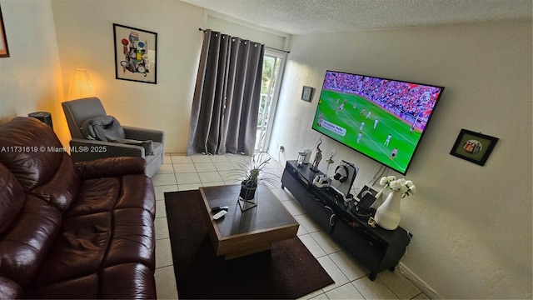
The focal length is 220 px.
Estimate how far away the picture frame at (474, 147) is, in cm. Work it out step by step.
Opposite edges: (456, 139), (491, 152)
True size parallel to the image plane ~ 28.4 cm
Size in pixels = sqrt((491 - 456)**2 + (152 - 139)**2) = 37 px
Distance = focal length * true size / size in pixels = 220 * 28.4 / 37 = 168.9 cm
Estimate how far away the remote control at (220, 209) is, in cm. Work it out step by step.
Opposite edges: (211, 211), (229, 208)
True size parallel to the image plane ~ 15.3 cm
Size in pixels = sqrt((229 - 211)**2 + (211 - 208)**2) = 18 px
Distance = focal length * true size / size in pixels = 220 * 15.3 / 18 = 187.0 cm
